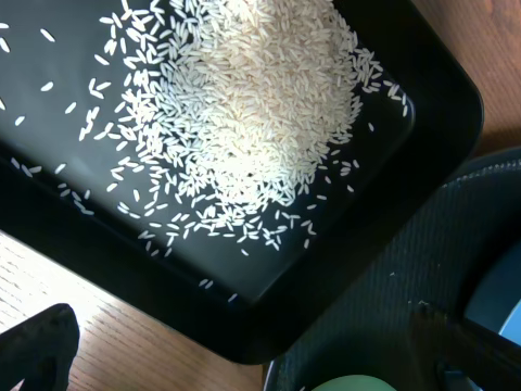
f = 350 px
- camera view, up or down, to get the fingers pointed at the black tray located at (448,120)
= up
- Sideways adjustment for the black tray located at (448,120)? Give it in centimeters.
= 11.2 right
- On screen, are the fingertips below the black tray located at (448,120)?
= yes
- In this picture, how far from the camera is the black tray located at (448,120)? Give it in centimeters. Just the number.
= 19.1
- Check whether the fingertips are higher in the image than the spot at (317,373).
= yes
